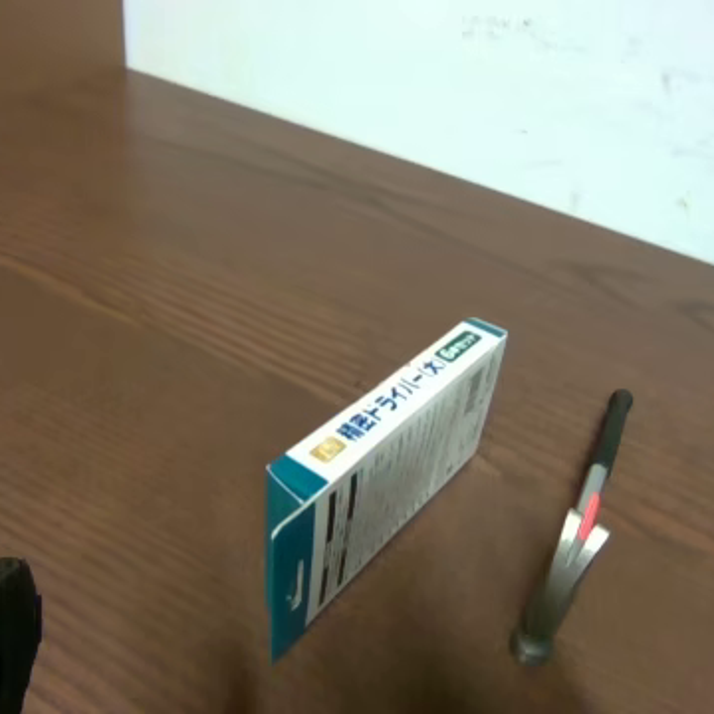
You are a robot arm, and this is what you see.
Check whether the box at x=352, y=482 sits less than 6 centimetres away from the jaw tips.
no
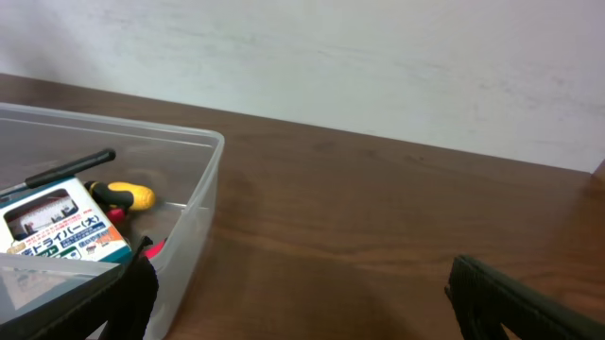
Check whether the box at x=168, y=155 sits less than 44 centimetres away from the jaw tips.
yes
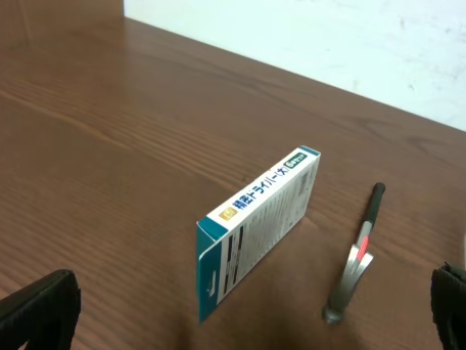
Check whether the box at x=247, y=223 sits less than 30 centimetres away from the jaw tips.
yes
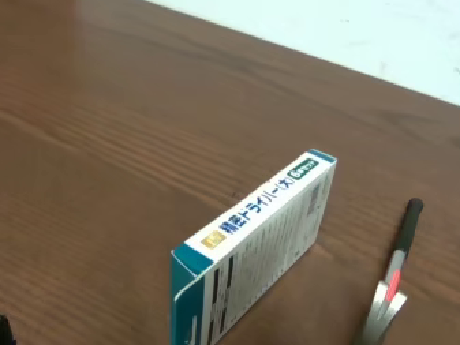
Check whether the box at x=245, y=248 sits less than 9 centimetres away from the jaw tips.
no
